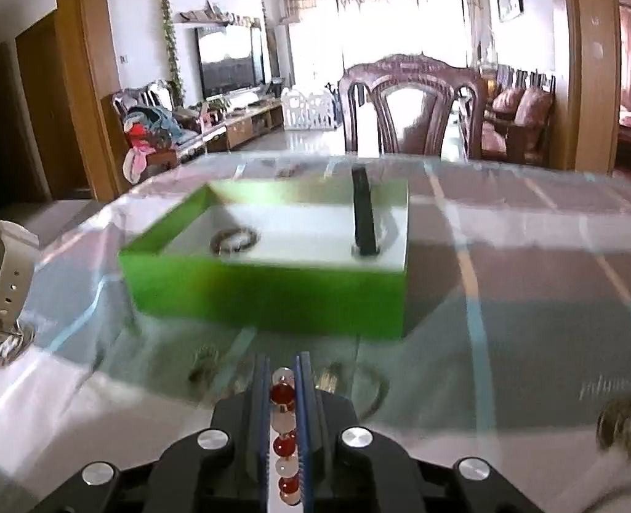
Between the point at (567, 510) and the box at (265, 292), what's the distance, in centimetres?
28.8
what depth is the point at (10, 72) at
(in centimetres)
284.4
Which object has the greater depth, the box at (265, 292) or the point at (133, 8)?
point at (133, 8)
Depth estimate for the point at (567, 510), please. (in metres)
0.156
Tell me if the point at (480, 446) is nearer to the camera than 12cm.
No
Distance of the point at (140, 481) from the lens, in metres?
0.063
